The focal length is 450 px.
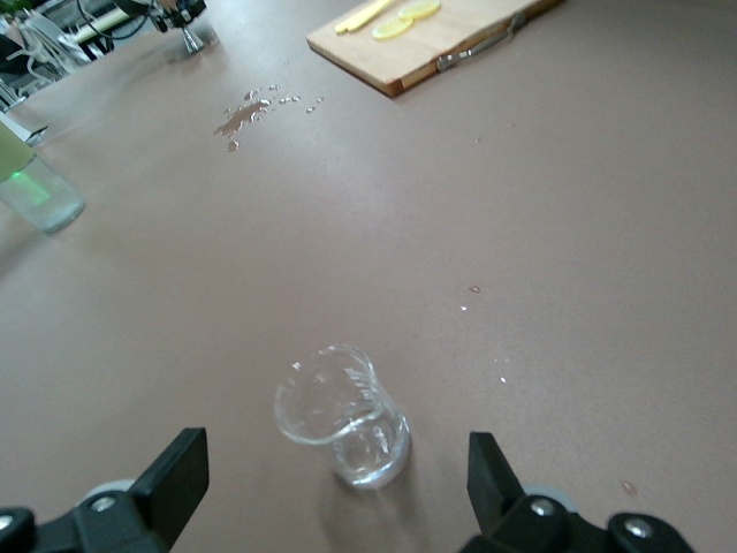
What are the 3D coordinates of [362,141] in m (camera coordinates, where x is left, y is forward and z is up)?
(0.009, 0.455, 0.140)

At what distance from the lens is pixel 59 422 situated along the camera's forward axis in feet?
1.094

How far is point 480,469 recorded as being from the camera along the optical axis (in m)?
0.131

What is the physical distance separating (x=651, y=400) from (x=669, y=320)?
0.045 meters

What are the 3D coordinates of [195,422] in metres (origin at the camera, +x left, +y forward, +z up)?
(0.113, 0.285, -0.092)

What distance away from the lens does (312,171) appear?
0.451 metres

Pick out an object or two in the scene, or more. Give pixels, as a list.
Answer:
- beaker [342, 414]

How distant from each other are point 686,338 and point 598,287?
49mm

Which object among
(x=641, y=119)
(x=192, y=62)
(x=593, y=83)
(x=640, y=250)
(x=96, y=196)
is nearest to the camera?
(x=640, y=250)

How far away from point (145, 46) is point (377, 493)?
5.128ft

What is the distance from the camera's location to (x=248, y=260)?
1.268 feet

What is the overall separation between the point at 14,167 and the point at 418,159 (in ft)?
1.677

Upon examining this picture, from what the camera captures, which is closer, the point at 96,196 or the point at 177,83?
the point at 96,196

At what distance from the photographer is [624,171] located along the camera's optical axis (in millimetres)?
297

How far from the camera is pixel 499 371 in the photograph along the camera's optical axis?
0.233 meters

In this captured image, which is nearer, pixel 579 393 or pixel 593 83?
pixel 579 393

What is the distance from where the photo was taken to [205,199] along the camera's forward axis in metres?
0.498

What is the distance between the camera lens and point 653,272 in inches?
9.40
